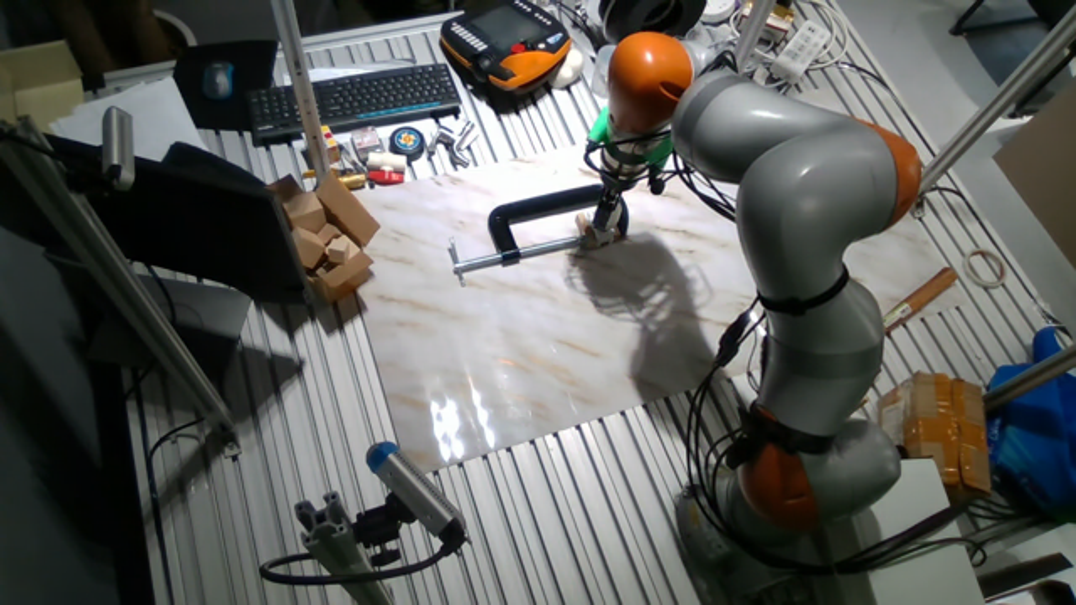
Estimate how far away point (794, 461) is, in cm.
93.5
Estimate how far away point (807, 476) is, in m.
0.937
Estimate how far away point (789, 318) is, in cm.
89.6
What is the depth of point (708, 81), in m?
1.004
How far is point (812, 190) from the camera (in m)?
0.807
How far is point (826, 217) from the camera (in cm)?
81.5
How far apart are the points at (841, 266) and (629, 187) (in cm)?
56.1
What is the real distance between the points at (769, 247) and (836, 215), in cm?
7.6
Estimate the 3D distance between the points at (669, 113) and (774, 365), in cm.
42.8
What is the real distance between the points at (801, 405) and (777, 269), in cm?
18.3
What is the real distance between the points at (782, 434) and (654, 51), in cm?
56.3
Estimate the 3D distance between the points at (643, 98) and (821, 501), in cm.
60.7
